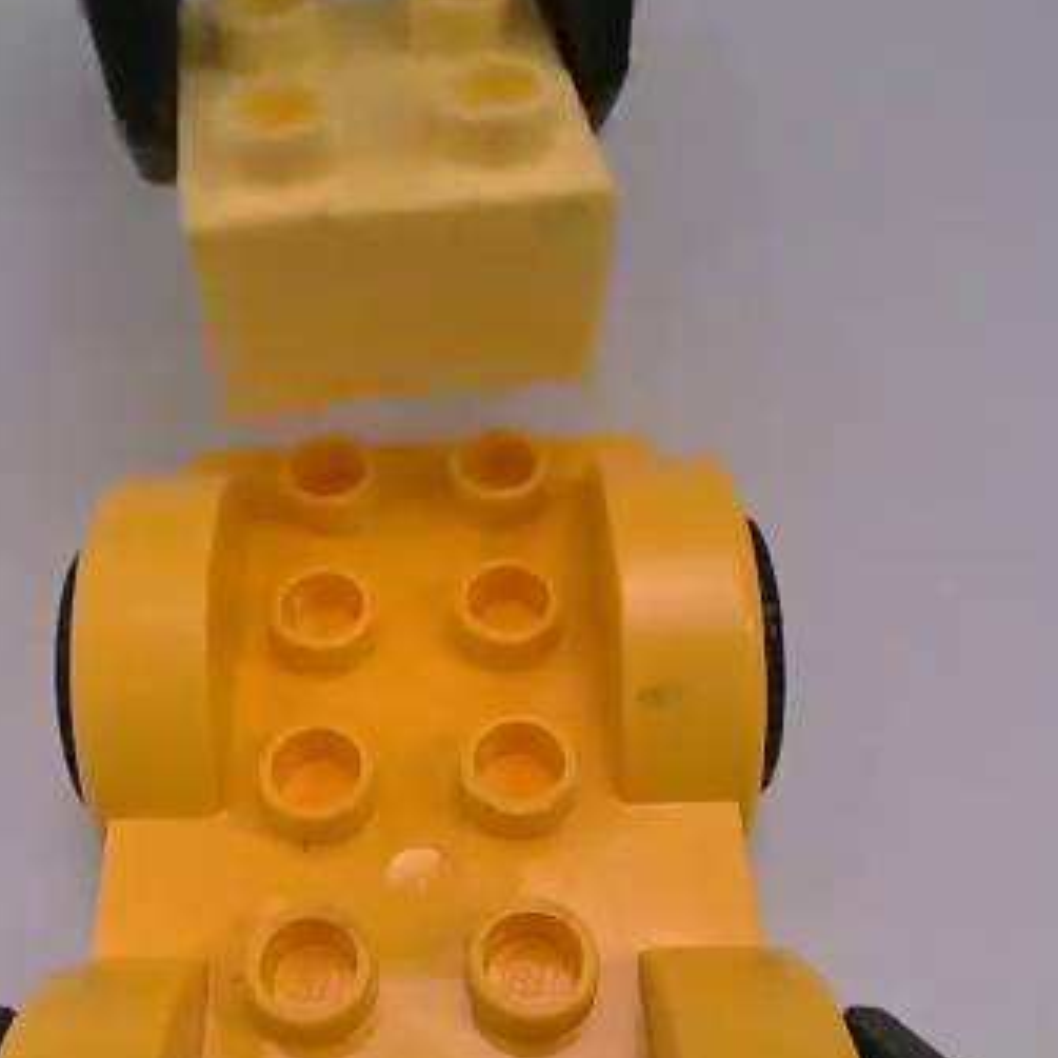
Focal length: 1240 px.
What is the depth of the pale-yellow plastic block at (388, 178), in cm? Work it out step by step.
Real size ~ 3.1 cm
Edges: (182, 198), (600, 158)
Size in the image = sqrt((600 - 182)**2 + (198 - 158)**2) = 420 px
Distance from the camera = focal length * real size / size in the image = 1240 * 3.1 / 420 = 9.2 cm
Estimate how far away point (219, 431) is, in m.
0.154
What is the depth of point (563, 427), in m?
0.151
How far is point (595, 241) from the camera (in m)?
0.092
